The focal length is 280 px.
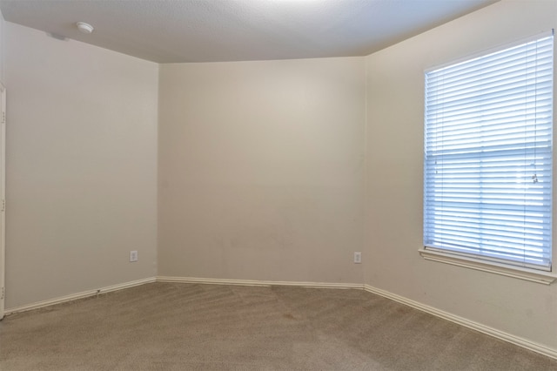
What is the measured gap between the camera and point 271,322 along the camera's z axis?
2293mm

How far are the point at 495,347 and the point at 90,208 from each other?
3.66 metres

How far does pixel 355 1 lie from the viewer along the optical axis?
2.05 metres

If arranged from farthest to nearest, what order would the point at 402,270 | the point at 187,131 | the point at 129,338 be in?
1. the point at 187,131
2. the point at 402,270
3. the point at 129,338

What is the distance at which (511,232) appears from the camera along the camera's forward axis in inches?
80.2

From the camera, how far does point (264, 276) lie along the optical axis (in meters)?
3.16

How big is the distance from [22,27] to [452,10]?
3600 mm

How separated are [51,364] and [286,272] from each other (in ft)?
6.75

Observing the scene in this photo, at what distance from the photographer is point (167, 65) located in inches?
126

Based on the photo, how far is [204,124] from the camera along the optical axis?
3.19m

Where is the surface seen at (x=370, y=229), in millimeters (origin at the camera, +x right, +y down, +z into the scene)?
(984, 471, 2996)

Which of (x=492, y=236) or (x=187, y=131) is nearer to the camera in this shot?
(x=492, y=236)

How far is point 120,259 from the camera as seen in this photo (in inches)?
119

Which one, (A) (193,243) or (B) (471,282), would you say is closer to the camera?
(B) (471,282)

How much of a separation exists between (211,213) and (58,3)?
221 cm

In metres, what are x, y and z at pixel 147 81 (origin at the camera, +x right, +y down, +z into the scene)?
(-1.48, -1.18, 3.16)

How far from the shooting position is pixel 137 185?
311 centimetres

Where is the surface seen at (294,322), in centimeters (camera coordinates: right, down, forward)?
(13, 113, 230)

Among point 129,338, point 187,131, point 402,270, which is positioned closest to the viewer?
point 129,338

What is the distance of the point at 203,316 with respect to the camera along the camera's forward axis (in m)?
2.40

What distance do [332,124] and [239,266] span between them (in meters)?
1.89

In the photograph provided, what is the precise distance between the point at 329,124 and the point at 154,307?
8.25 ft

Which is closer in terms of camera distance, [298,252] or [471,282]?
[471,282]
